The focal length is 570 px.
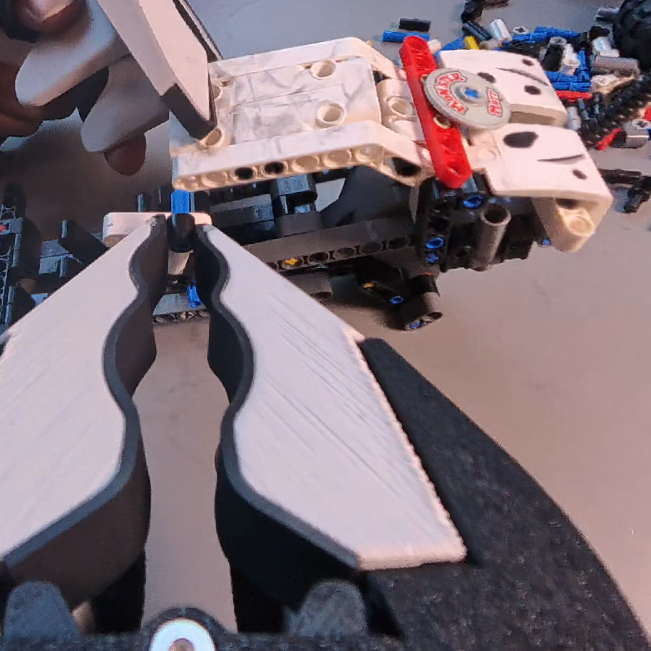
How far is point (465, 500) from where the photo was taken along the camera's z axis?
0.256ft

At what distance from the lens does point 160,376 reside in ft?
0.65

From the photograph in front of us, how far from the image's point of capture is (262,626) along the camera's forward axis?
16.4cm

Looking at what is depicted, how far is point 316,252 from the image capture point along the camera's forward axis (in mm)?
181

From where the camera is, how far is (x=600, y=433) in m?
0.21
